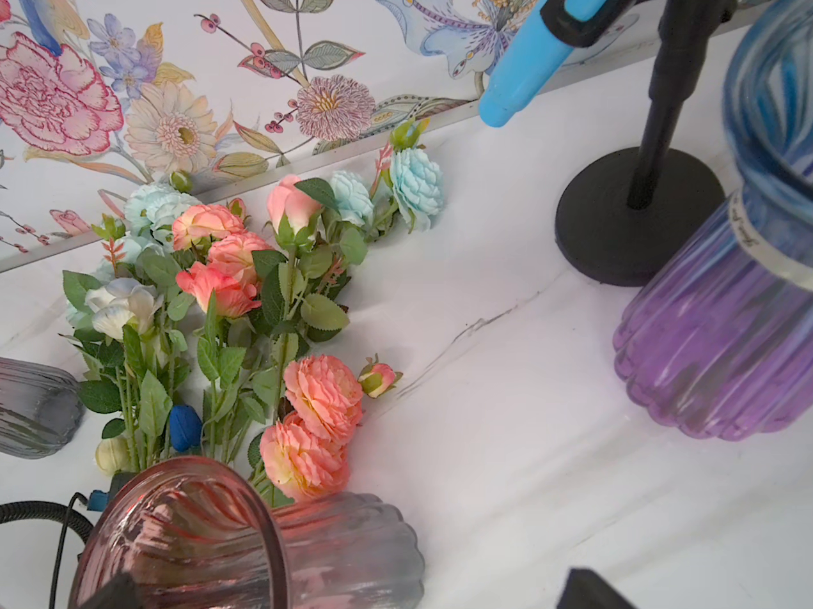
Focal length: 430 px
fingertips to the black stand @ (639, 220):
35.6 cm
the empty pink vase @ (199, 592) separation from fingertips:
12.0 cm
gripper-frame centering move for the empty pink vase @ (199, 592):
left: 6.6 cm and down: 7.9 cm
